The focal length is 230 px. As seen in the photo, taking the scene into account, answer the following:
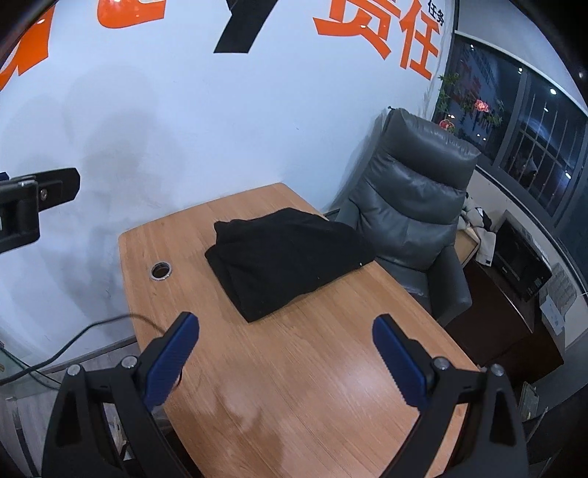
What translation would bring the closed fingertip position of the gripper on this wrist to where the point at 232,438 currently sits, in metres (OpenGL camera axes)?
(-0.113, -0.333, -0.199)

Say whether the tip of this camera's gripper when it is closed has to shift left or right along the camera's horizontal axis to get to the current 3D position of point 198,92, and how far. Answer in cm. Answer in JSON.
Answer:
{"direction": "left", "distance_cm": 25.0}

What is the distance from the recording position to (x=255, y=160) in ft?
2.473

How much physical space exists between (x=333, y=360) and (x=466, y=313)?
129.2cm

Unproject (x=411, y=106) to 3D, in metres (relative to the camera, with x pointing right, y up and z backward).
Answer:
(0.759, 0.904, -1.046)

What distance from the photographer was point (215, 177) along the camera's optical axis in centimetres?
70.8

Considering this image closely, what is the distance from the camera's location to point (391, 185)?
0.988 m

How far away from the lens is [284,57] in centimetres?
52.2

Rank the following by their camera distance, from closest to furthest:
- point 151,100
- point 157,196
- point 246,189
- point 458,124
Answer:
point 151,100 < point 157,196 < point 246,189 < point 458,124

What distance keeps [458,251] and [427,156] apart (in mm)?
665

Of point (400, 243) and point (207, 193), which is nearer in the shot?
point (207, 193)

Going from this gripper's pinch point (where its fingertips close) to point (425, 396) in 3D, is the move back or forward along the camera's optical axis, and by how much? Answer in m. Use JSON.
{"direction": "back", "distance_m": 0.069}

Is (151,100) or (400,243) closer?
(151,100)

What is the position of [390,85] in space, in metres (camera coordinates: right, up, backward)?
(0.520, 0.855, -0.842)

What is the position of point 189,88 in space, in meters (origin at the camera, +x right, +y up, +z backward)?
(-0.268, 0.440, -0.449)

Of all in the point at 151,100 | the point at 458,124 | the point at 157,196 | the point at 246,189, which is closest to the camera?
the point at 151,100

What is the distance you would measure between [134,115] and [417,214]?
47.80 inches

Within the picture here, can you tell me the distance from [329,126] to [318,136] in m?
0.076

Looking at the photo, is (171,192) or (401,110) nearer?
(171,192)

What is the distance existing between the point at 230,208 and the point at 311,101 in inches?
19.70

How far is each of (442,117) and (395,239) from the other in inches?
48.02

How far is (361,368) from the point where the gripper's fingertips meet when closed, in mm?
440

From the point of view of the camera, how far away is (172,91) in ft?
1.389

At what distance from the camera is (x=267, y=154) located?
76.5cm

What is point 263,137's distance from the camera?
0.708m

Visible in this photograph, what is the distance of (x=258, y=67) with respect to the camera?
512 mm

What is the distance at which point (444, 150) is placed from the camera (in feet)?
2.652
